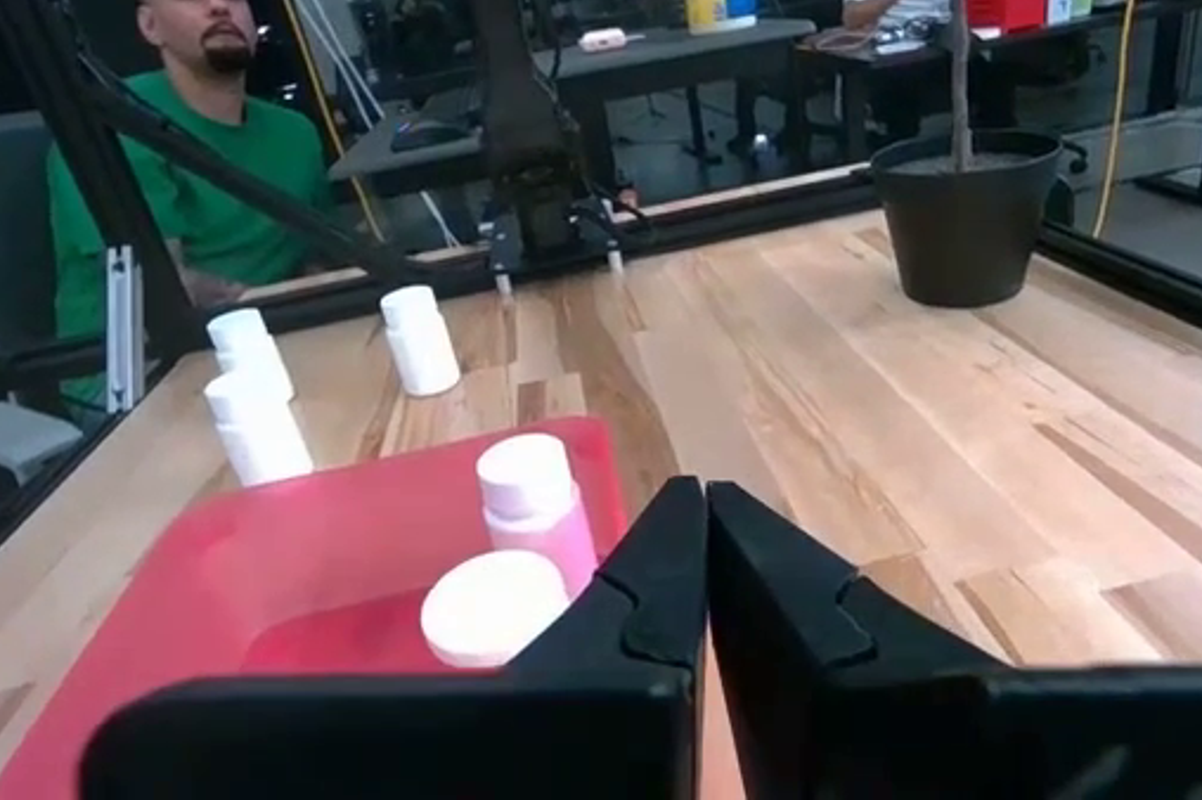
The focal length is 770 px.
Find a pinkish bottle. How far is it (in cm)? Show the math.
Location: (528, 491)
Edge pixels: (491, 534), (582, 506)
Span in the image = sqrt((582 - 491)^2 + (534 - 506)^2) = 95 px
Physical span ≈ 3.9 cm
Depth = focal length * physical span / span in the image = 770 * 3.9 / 95 = 31.6 cm
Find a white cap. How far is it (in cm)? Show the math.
Location: (498, 600)
Edge pixels: (434, 654), (545, 559)
Span in the image = sqrt((545 - 434)^2 + (654 - 559)^2) = 146 px
Physical span ≈ 4.6 cm
Depth = focal length * physical span / span in the image = 770 * 4.6 / 146 = 24.3 cm
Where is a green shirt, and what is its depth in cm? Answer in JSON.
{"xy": [240, 247], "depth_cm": 138.4}
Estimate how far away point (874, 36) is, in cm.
308.3
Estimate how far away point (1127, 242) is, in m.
2.90
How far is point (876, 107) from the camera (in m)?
3.22
